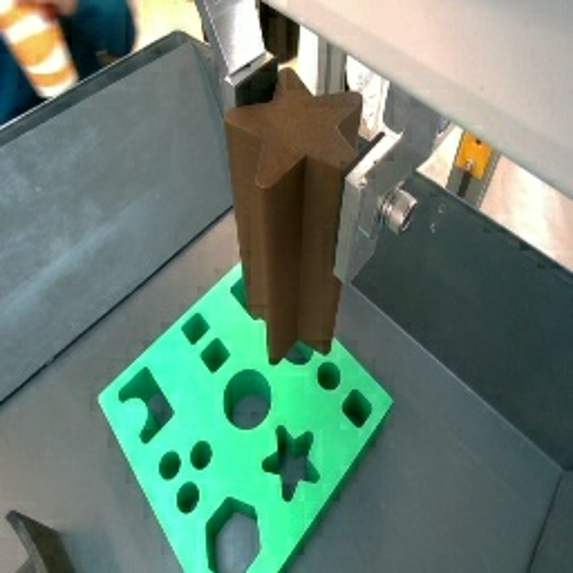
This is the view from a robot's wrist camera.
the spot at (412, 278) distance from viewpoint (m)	0.427
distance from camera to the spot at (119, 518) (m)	0.367
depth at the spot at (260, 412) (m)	0.413
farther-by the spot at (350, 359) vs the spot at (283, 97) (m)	0.253
